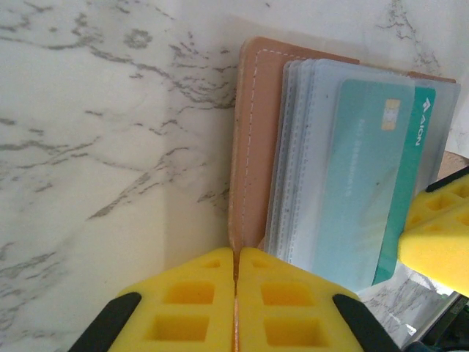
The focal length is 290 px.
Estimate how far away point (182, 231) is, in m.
0.083
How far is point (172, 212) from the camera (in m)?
0.079
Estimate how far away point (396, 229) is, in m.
0.125
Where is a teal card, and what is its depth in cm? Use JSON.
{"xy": [423, 100], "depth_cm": 11.0}
